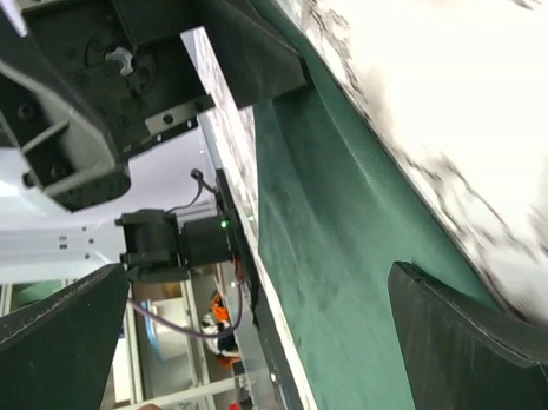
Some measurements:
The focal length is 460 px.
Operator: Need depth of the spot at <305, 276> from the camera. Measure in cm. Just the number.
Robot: 28.3
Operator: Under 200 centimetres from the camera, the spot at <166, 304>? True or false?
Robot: False
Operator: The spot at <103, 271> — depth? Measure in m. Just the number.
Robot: 0.135
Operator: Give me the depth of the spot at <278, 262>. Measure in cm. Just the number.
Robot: 35.5
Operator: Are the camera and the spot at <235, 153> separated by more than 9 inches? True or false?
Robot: True
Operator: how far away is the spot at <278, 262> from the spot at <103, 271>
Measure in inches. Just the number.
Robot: 9.0
